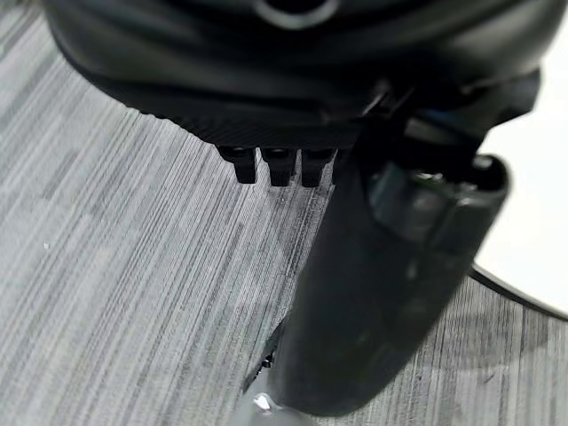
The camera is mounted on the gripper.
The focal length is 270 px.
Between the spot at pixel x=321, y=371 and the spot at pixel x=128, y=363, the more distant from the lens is the spot at pixel x=128, y=363.
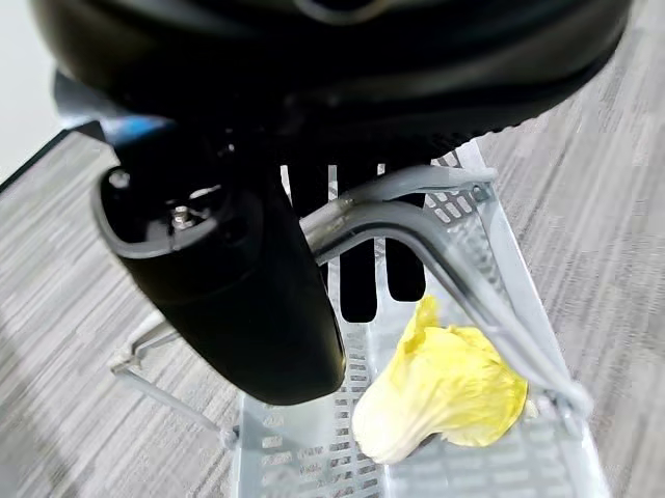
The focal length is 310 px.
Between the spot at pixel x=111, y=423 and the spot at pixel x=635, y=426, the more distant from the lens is the spot at pixel x=111, y=423.
